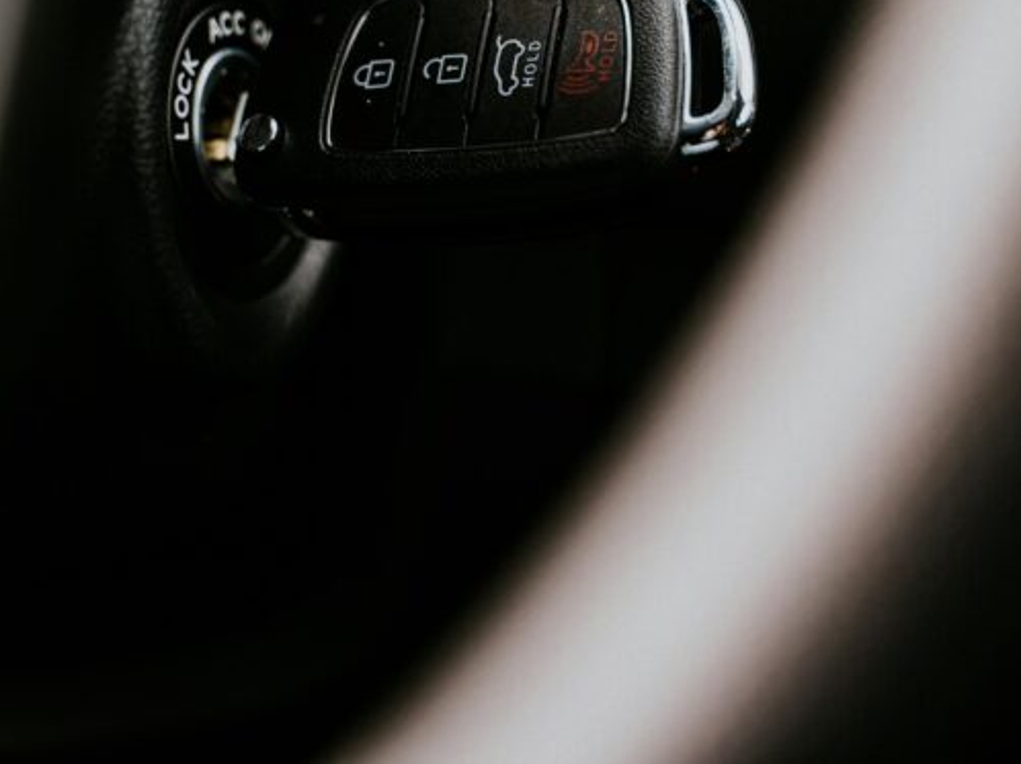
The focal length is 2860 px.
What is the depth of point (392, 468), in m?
0.500
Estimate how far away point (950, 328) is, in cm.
28.6
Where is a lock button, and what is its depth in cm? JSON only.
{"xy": [376, 76], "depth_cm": 39.6}
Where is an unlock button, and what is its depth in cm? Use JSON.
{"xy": [445, 68], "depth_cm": 38.9}
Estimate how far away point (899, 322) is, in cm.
28.8
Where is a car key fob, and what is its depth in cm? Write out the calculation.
Position in the image: (495, 87)
Edges: (240, 138), (747, 37)
Size in pixels = √((747 − 240)² + (138 − 37)²) = 517 px
Physical size ≈ 6.9 cm
Distance = focal length × physical size / size in pixels = 2860 × 6.9 / 517 = 38.2 cm
